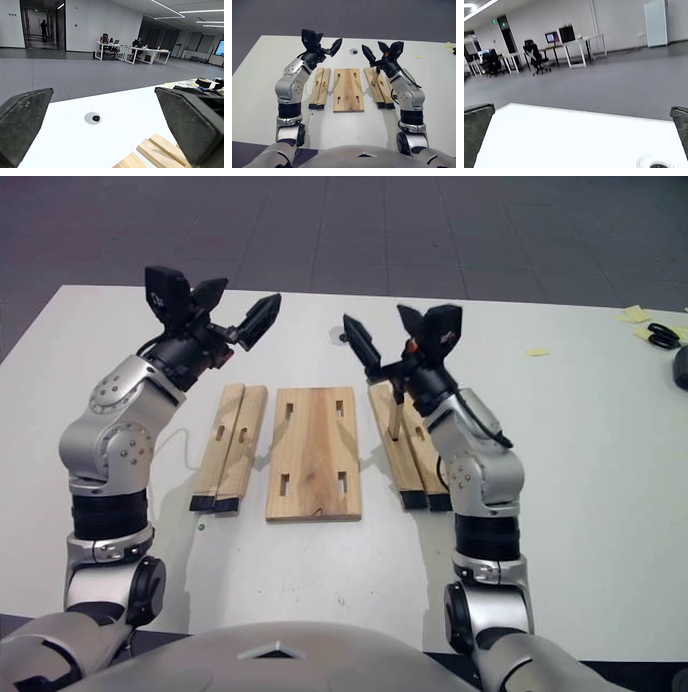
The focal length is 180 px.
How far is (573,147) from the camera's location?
15.54 inches

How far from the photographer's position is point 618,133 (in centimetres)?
40.0

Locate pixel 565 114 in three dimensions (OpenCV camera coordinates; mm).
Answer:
(-33, 97, 572)

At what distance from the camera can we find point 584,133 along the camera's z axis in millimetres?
437

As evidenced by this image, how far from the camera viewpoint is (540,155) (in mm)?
397

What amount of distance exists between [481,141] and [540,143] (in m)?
0.382

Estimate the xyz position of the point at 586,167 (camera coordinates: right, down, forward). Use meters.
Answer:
(0.018, 0.151, 0.325)

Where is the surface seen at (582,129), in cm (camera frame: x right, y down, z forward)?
(1.6, 11.5, 45.8)

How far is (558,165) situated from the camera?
349mm

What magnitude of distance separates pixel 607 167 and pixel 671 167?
0.334 feet

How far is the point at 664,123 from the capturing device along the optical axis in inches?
15.43

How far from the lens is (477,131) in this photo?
81mm

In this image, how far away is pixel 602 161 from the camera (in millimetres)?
329

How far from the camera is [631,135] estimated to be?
38.3cm
